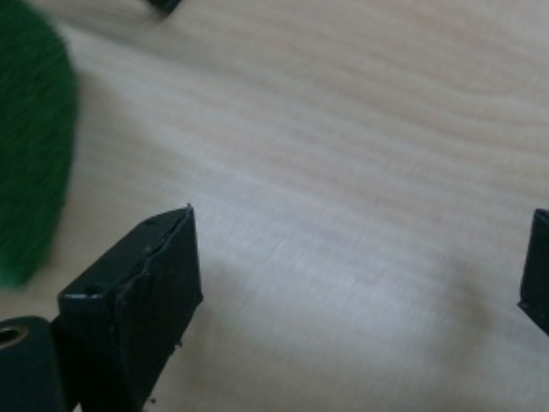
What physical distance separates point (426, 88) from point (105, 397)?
122mm

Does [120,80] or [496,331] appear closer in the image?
[496,331]

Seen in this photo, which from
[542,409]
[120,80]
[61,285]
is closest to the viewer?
[542,409]

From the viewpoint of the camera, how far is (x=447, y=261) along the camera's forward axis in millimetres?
113

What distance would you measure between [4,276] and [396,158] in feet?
0.35

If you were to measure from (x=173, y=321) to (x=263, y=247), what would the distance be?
41mm

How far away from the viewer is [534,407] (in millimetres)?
99

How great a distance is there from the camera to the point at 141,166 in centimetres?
13.0

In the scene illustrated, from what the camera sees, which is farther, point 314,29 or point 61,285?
point 314,29

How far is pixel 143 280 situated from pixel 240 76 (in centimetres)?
8.8

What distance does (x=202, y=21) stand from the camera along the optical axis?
147mm

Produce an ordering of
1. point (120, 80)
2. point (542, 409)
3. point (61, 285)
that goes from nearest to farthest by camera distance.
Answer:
point (542, 409)
point (61, 285)
point (120, 80)

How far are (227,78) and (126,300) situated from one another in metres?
0.09

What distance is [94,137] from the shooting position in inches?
5.31

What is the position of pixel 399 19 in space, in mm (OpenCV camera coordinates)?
(45, -67, 142)

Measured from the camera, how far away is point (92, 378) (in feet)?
0.22

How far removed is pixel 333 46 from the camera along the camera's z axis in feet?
0.46

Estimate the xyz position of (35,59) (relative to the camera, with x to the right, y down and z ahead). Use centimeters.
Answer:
(-6.1, -3.7, 11.3)

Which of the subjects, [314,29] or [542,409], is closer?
[542,409]

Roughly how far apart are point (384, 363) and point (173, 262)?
0.06 metres

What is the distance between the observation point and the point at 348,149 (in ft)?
0.42

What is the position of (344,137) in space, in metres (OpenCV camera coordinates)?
(0.022, -0.022, 0.128)

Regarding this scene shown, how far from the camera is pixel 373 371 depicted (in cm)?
10.5
